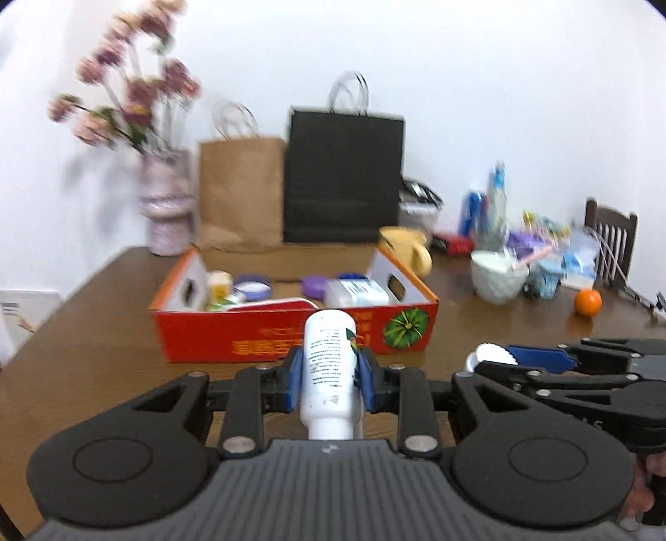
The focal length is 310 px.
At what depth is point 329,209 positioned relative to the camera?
0.673 m

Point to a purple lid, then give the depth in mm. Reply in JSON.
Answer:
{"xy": [314, 285], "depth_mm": 503}

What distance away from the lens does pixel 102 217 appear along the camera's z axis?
68.8 cm

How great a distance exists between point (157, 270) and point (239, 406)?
600 millimetres

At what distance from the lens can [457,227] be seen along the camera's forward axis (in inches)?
33.81

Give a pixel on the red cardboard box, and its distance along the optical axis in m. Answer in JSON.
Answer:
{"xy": [291, 336], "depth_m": 0.337}

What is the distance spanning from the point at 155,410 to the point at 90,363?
0.339 m

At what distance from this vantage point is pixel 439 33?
62.0 centimetres

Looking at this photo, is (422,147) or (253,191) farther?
(422,147)

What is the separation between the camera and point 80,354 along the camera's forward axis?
303mm

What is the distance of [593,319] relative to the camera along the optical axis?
47.3 centimetres

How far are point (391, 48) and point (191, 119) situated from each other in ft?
1.765

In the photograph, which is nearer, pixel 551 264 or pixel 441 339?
pixel 441 339

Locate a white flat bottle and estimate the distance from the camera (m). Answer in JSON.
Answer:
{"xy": [360, 291], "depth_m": 0.438}

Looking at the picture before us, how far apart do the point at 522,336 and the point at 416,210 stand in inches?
15.30

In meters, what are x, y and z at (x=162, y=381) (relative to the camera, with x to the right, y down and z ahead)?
(-0.187, 0.115, 0.294)

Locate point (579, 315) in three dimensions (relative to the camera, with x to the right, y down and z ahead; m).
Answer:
(0.513, 0.078, 0.490)

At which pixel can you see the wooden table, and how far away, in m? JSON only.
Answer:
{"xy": [83, 353], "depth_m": 0.305}

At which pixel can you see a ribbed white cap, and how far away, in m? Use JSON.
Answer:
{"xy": [488, 353], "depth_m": 0.202}

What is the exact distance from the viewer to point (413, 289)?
427mm

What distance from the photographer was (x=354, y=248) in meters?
0.558

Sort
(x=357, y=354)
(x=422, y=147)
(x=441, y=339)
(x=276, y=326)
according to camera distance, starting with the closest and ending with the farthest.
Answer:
(x=357, y=354) < (x=276, y=326) < (x=441, y=339) < (x=422, y=147)

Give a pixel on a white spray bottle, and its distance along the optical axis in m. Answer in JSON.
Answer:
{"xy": [331, 362], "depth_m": 0.136}
